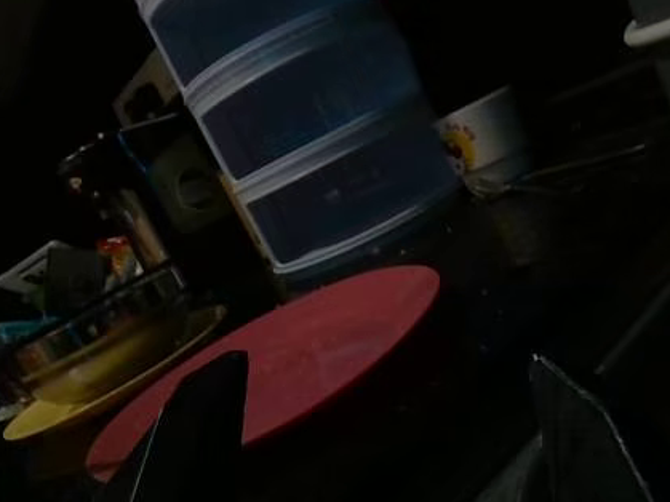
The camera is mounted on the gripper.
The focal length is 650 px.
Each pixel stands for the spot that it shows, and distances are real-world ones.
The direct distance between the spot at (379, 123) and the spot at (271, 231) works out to 6.1 in.
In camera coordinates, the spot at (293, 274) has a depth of 26.6 in.
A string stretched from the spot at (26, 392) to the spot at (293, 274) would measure 10.7 in.
